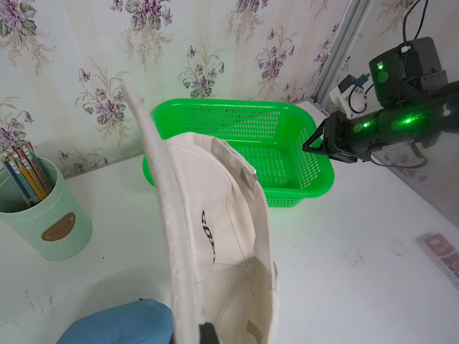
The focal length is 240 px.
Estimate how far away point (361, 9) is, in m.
0.63
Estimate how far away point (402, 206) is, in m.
0.55
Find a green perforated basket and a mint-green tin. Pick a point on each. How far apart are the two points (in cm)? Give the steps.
Green perforated basket: pixel (268, 130), depth ≈ 63.1 cm
Mint-green tin: pixel (53, 225), depth ≈ 38.6 cm
Gap across the image ≈ 46.6 cm
Depth gap = 63.1 − 38.6 = 24.5 cm
Distance = √(gap across the image² + depth gap²) = √(46.6² + 24.5²) = 52.6 cm
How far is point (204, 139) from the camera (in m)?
0.22
